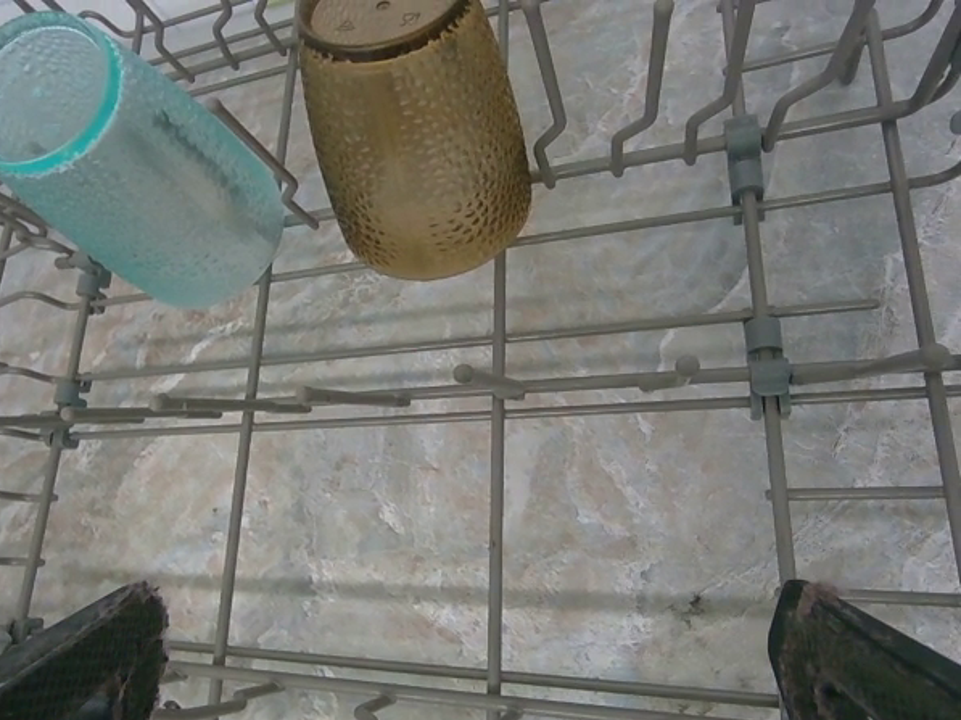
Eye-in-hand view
Input: I need the approach-axis distance from the fingertips to the amber-brown dimpled tumbler at x=411, y=111.
Output: about 11.8 cm
Input: Exercise: find the lateral displacement from the fingertips to the dish rack at x=770, y=385.
Output: right 9.3 cm
Input: How do I reposition the tool tip sideways and up or down so it's aimed at the amber-brown dimpled tumbler at x=411, y=111?
Output: left 1.5 cm, then up 6.5 cm
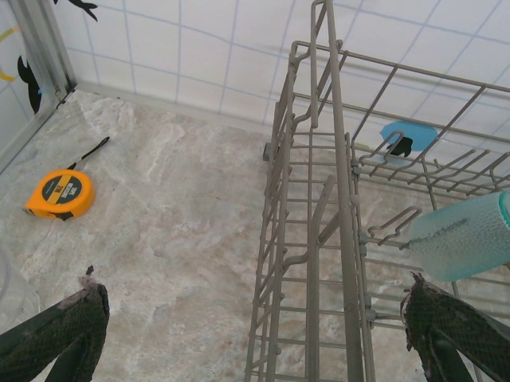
Input: I need the approach-axis distance from the fingertips to the rack at x=327, y=312.
Output: about 16.0 cm
Input: Exercise: find the lateral displacement from the fingertips to the orange tape measure at x=64, y=195.
Output: left 21.6 cm
Input: How do I reposition the tool tip sideways and up or down so it's aimed at the rack at x=327, y=312?
Output: right 7.4 cm, then down 18.6 cm
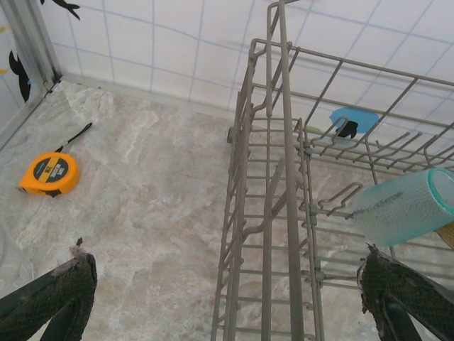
Input: I need the approach-axis distance from the fingertips to the rack at x=292, y=246.
Output: about 2.4 cm
Input: Exercise: find the lateral displacement from the fingertips to the orange tape measure at x=52, y=175.
Output: left 22.5 cm
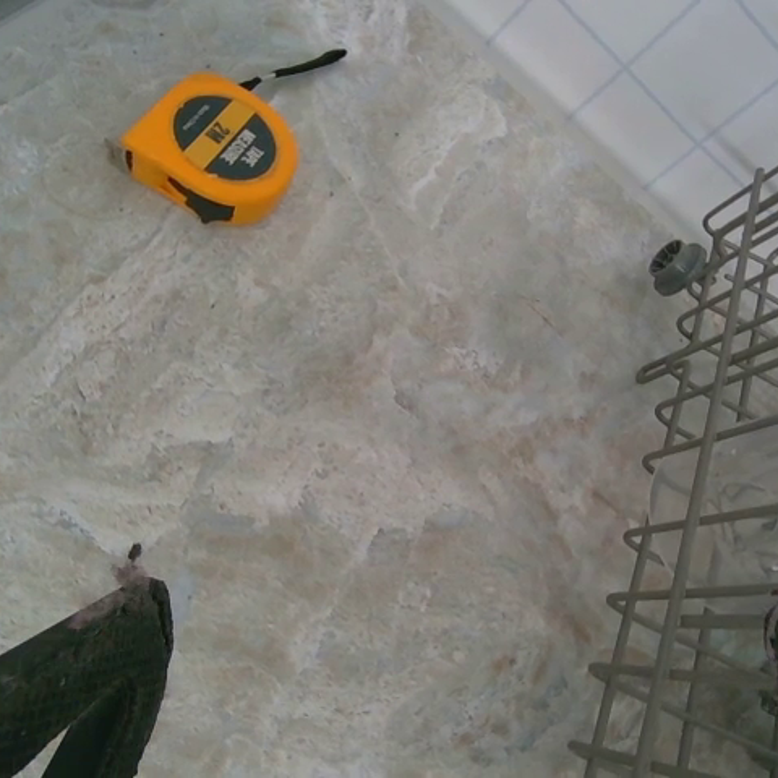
Input: I need the approach-axis distance from the fingertips to the orange tape measure at x=214, y=149.
Output: about 20.3 cm
Input: Exercise: find the lateral displacement from the fingertips to the orange tape measure at x=214, y=149.
Output: left 10.4 cm
